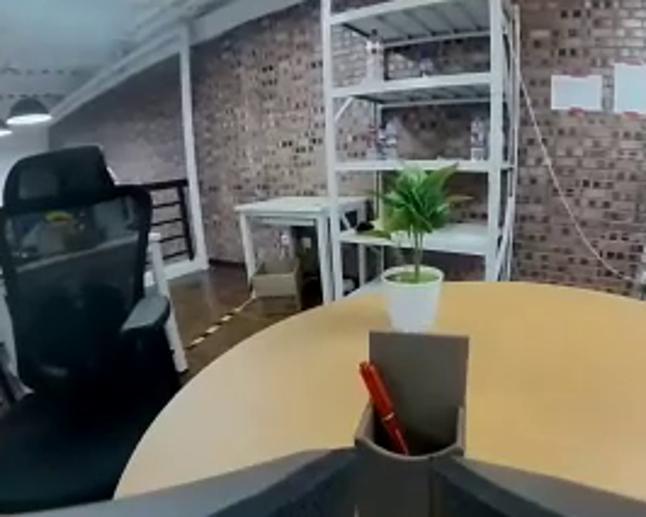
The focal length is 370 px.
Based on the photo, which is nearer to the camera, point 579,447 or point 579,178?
point 579,447

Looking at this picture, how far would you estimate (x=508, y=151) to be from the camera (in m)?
1.92

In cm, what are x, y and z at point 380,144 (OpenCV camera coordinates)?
(29.6, -62.4, 194.3)

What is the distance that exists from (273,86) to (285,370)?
2.92 m

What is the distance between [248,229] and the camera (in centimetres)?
278.2

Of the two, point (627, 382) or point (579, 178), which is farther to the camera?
point (579, 178)

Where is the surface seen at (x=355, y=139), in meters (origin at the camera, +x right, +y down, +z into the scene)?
(0.217, -0.854, 2.576)

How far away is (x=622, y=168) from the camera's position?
1577 mm

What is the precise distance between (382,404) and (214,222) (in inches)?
145.70

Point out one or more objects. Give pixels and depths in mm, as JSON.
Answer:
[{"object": "marker", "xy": [387, 406], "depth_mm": 271}, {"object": "holder", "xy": [414, 474], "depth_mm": 224}]

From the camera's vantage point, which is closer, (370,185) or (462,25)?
(462,25)

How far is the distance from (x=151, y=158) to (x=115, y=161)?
37.70 inches

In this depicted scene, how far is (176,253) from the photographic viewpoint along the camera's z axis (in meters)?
3.88

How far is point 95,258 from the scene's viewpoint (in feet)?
3.34

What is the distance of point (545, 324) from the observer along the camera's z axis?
1.841 ft

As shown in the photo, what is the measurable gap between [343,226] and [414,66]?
3.734 ft

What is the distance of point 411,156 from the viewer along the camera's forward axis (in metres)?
2.34

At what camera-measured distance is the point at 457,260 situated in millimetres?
2243
